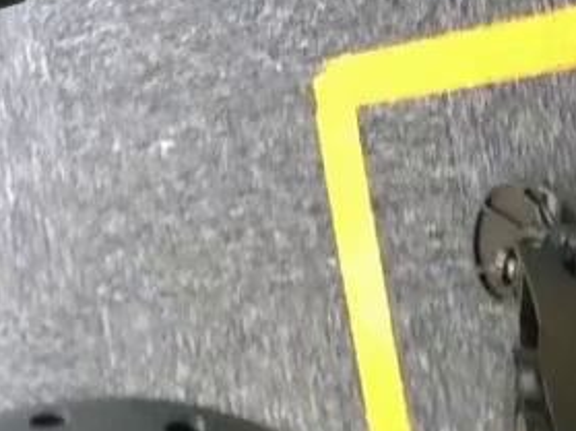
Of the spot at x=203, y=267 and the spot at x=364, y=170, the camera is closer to the spot at x=364, y=170.
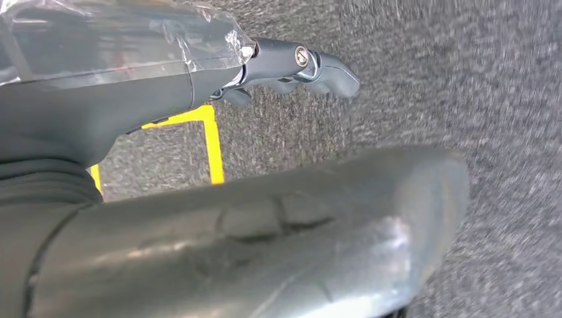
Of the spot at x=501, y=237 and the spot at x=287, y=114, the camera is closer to the spot at x=501, y=237.
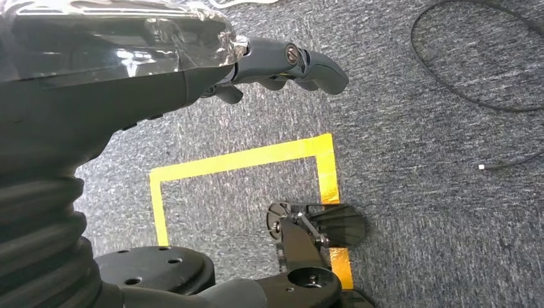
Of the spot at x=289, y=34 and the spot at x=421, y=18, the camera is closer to the spot at x=421, y=18.
